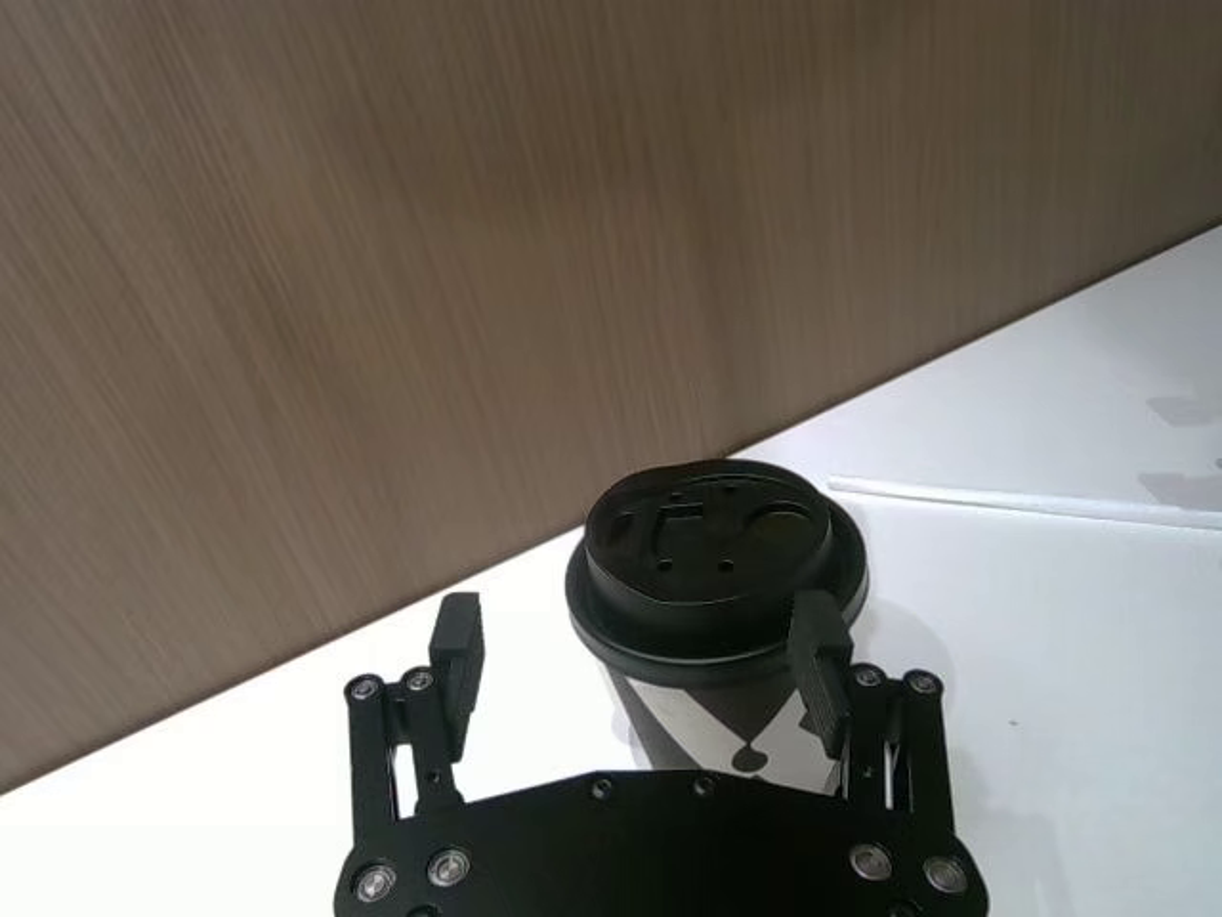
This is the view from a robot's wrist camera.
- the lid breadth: 8.0 cm
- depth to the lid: 19.2 cm
